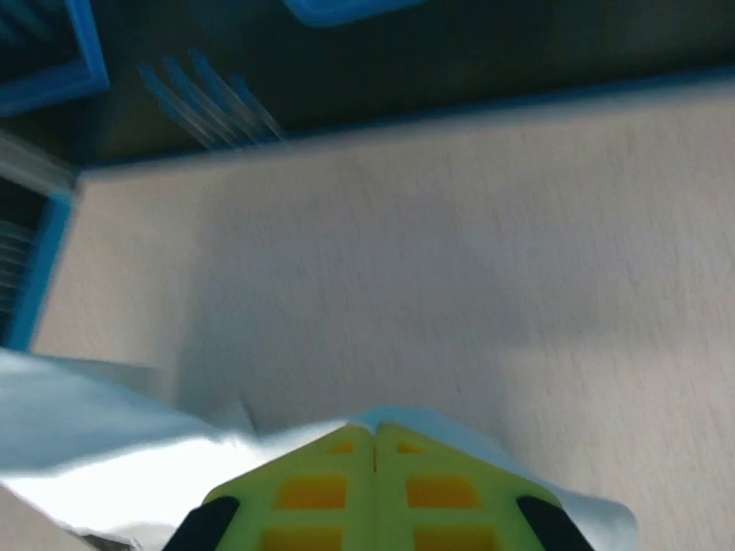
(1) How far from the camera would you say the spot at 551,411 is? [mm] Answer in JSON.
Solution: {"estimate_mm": 349}
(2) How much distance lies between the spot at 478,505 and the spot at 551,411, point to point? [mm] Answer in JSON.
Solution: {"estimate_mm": 319}
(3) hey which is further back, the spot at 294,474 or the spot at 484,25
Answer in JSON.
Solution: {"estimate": "spot at 484,25"}
